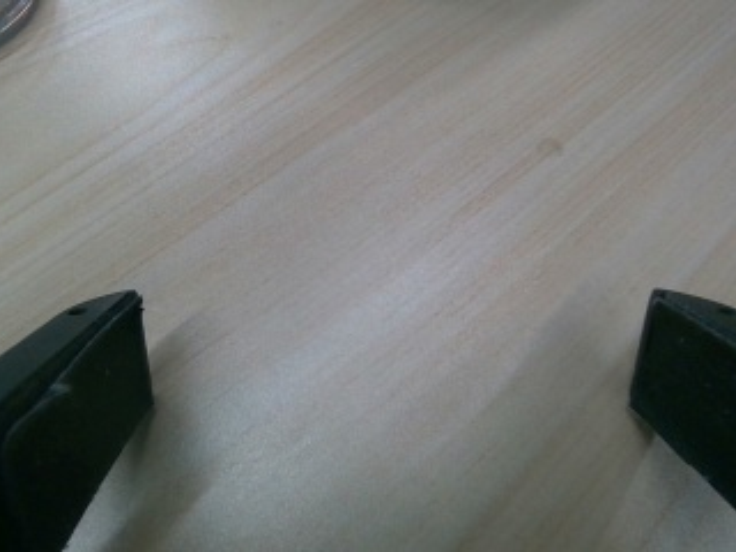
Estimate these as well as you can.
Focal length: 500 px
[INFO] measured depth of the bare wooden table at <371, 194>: 12.0 centimetres
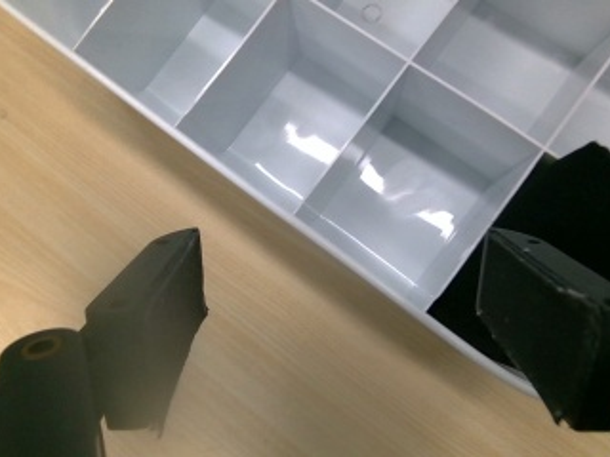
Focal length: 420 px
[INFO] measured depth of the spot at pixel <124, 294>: 7.0 centimetres
